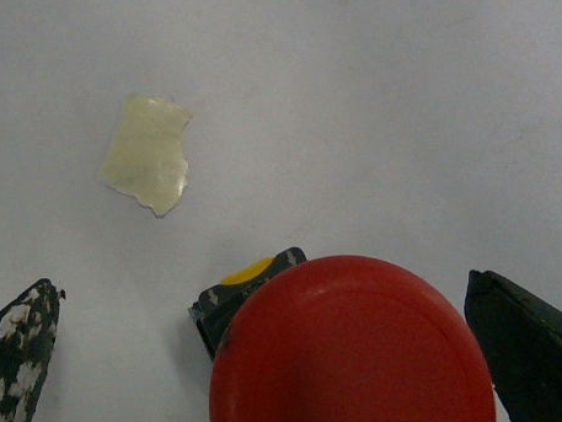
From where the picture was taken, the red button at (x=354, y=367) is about 65 mm away.
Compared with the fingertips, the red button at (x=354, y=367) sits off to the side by 8 mm to the right.
